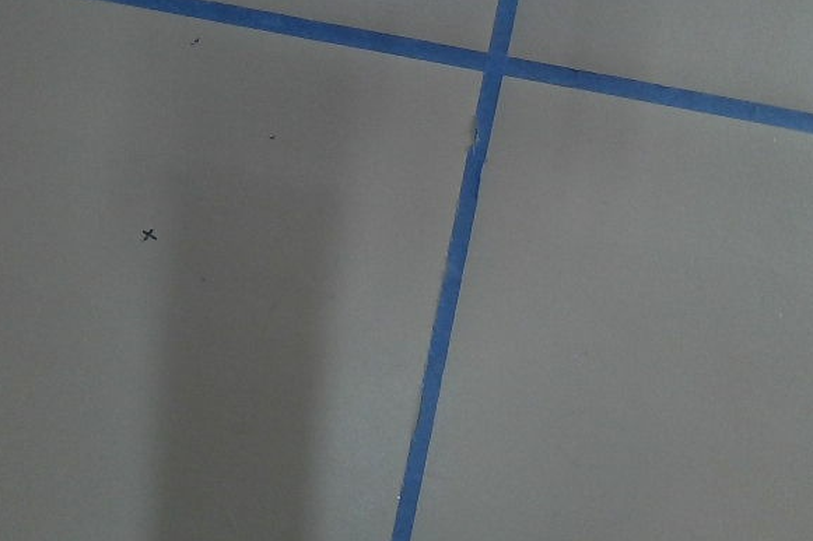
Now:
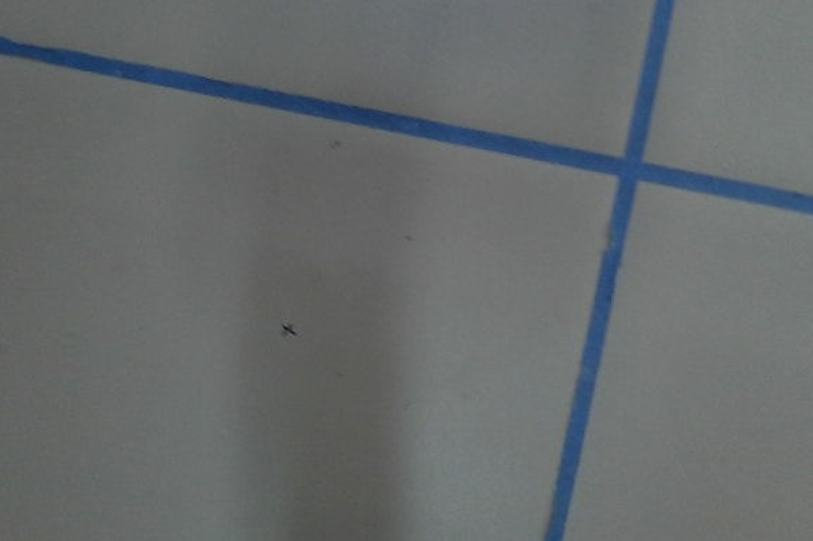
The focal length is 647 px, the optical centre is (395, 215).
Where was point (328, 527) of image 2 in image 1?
[198, 433]
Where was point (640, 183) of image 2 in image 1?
[504, 78]
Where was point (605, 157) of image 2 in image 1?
[470, 52]
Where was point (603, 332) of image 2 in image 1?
[469, 229]
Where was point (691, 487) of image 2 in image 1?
[557, 381]
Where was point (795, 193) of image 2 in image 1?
[656, 87]
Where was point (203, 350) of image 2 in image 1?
[64, 256]
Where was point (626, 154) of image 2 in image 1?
[491, 49]
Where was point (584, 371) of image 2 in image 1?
[450, 268]
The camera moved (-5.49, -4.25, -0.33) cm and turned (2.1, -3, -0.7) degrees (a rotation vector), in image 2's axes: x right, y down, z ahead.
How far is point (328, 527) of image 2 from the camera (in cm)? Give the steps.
Match in image 1: (198, 433)
Lens distortion: small
Corrected for the turn = (198, 433) rotated by (-2.1, 3, 0.7) degrees = (229, 454)
Parallax in x = 229 - 328 = -99 px
Pixels from centre = 229 - 395 = -166 px
Depth = (focal length × move right - pixels from centre × move ahead) / parallax = (647 × (-5.49) - (-166) × (-0.33)) / (-99) = (-3552.03 - 54.78) / (-99) = -3606.81 / (-99) = 36.4 cm
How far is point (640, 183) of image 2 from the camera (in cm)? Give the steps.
Match in image 1: (504, 78)
Lens distortion: small
Corrected for the turn = (504, 78) rotated by (-2.1, 3, 0.7) degrees = (540, 103)
Parallax in x = 540 - 640 = -100 px
Pixels from centre = 540 - 395 = 145 px
Depth = (focal length × move right - pixels from centre × move ahead) / parallax = (647 × (-5.49) - 145 × (-0.33)) / (-100) = (-3552.03 - (-47.85)) / (-100) = -3504.18 / (-100) = 35.0 cm
